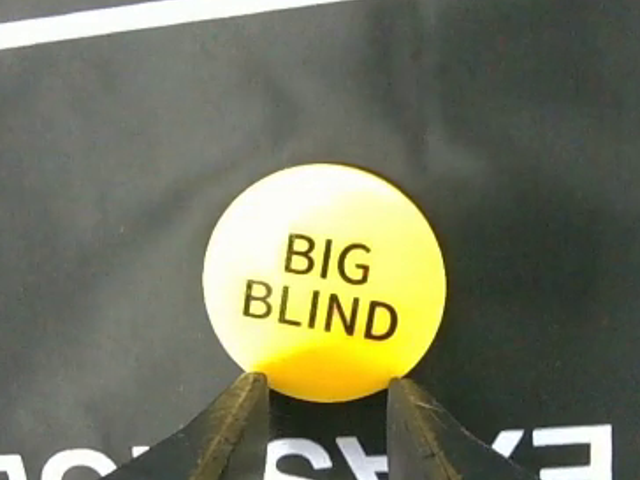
(1) Please compute the straight-line distance between the point at (152, 347) and the point at (290, 294).
(A) 0.036 meters (B) 0.022 meters
Solution: (A) 0.036 meters
(2) What is the depth value of the point at (290, 294)?
(A) 0.203 meters (B) 0.286 meters (C) 0.144 meters (D) 0.102 meters
Solution: (C) 0.144 meters
(3) Given 0.2 meters, is the point at (560, 461) nearer the camera than that?
(A) Yes (B) No
Solution: (A) Yes
(4) Work out how far the point at (560, 461) is from the point at (618, 364).
(A) 0.051 meters (B) 0.035 meters (C) 0.025 meters
Solution: (C) 0.025 meters
(5) Which lies at the greater depth: the point at (549, 123) or the point at (65, 382)?
(A) the point at (549, 123) (B) the point at (65, 382)
Solution: (B) the point at (65, 382)
